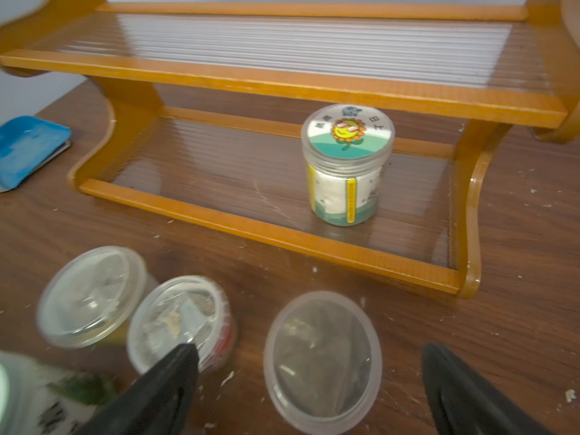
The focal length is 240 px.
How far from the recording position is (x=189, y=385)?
86 mm

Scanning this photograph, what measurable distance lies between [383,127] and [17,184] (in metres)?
0.546

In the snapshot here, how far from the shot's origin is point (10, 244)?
338mm

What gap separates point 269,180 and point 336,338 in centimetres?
23.3

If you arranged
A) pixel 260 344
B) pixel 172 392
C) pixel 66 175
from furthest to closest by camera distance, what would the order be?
1. pixel 66 175
2. pixel 260 344
3. pixel 172 392

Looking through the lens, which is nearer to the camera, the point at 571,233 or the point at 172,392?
the point at 172,392

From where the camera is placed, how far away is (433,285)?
228 mm

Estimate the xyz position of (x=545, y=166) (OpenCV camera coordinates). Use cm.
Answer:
(34.5, -6.4, 31.6)

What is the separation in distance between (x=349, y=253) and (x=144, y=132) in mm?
394

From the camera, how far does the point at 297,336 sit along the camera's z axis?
17.4 cm

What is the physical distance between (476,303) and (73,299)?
368 mm

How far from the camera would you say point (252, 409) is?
0.204 meters

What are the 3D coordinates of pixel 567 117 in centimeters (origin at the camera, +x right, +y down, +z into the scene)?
(16.0, -5.4, 13.4)

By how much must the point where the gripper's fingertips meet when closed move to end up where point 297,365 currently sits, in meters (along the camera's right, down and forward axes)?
(0.001, 0.042, 0.069)

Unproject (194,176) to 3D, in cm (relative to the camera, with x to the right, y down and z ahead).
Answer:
(-14.6, -5.9, 37.9)

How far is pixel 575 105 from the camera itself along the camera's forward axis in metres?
0.131

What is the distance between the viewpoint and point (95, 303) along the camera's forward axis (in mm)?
213

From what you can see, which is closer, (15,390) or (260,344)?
(15,390)

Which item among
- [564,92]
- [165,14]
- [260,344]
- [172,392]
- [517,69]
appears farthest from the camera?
[165,14]

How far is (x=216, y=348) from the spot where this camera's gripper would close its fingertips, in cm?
11.4

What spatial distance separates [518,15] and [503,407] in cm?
29.7

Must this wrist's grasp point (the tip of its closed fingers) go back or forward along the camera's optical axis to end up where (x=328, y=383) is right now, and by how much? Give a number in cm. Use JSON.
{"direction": "forward", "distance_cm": 6.0}

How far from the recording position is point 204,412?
0.679 feet

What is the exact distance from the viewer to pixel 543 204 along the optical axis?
0.930 feet

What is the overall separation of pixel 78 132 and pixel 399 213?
597 mm

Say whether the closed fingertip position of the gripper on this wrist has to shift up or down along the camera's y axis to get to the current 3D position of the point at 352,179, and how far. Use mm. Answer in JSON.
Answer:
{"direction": "up", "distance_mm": 84}

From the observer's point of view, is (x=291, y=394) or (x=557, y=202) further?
(x=557, y=202)
